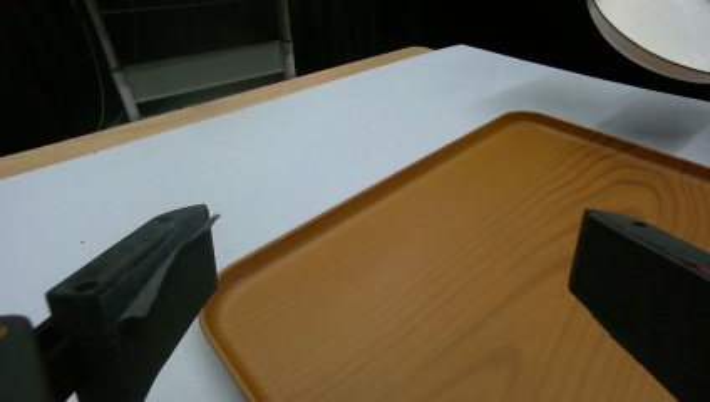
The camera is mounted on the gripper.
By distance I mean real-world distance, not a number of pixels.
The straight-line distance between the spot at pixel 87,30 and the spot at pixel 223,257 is 1.49 metres.
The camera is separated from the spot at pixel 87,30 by 1.28 metres.
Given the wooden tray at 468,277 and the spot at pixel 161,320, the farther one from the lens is the wooden tray at 468,277.
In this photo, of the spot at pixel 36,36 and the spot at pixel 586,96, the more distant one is the spot at pixel 36,36.
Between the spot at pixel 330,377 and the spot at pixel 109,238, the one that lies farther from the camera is the spot at pixel 109,238.
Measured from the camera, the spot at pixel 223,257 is 0.24 metres away.
